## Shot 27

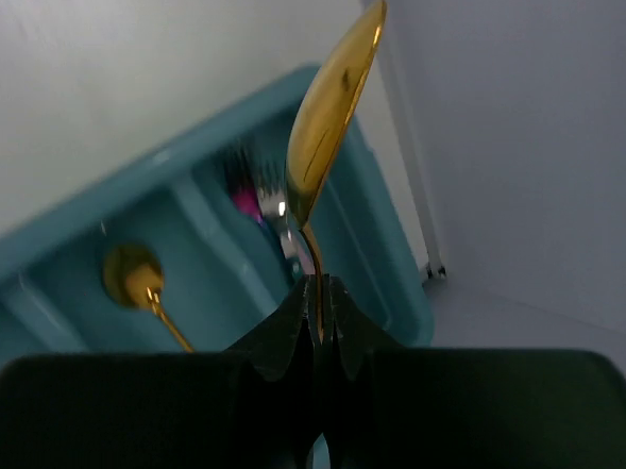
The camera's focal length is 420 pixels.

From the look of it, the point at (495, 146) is 41.7 centimeters from the camera.
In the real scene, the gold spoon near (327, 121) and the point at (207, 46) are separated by 28.8 centimeters, point to point.
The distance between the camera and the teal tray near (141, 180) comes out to 25.0 centimeters.
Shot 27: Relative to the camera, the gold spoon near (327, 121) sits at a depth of 10.6 centimeters.
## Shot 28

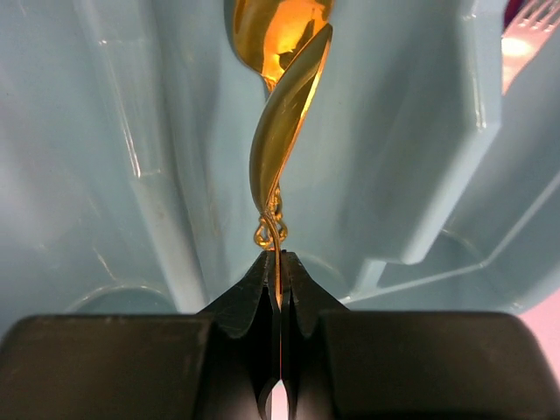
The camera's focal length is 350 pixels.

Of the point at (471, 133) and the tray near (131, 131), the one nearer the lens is the tray near (131, 131).
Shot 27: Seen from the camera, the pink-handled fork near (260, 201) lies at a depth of 37.7 centimeters.
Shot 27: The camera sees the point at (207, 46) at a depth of 34.7 centimeters.
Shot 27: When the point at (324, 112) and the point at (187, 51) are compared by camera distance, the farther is the point at (187, 51).
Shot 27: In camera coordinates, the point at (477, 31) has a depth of 37.1 centimeters.
